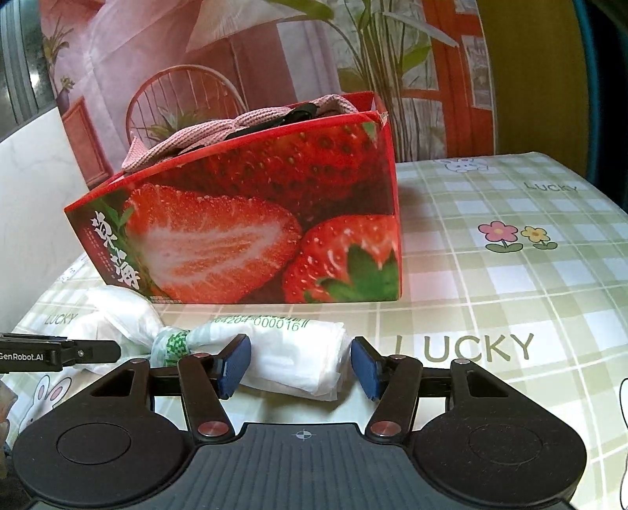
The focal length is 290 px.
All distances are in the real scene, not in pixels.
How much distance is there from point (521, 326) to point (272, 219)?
179 millimetres

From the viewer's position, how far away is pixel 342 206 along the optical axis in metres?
0.166

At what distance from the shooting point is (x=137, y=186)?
0.619 ft

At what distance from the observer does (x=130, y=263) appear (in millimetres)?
247

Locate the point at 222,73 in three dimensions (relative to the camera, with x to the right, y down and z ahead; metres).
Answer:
(-0.171, -0.443, 0.517)

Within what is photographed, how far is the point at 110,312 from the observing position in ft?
0.619

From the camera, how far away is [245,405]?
16.4 centimetres

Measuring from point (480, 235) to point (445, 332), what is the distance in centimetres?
12.6

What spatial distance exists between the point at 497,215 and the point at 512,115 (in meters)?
0.347

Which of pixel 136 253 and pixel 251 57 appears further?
pixel 251 57

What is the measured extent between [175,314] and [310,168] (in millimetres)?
182

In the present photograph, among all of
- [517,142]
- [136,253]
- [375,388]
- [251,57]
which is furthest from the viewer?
[251,57]

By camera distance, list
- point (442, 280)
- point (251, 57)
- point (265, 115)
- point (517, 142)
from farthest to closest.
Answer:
point (251, 57)
point (517, 142)
point (265, 115)
point (442, 280)

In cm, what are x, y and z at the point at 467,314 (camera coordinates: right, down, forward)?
(11.3, 2.7, 17.3)

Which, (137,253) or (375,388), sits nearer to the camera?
(375,388)

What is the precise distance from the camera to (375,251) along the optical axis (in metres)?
0.181

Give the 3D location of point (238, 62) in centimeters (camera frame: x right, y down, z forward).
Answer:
(-13.1, -45.1, 49.3)

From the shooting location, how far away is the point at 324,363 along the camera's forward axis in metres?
0.127

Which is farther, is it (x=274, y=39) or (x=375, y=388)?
(x=274, y=39)

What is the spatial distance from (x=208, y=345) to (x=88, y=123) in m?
0.989

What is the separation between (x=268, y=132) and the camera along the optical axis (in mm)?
147

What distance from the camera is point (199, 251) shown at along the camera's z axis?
0.214 m

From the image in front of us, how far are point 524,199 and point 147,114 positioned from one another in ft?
2.753
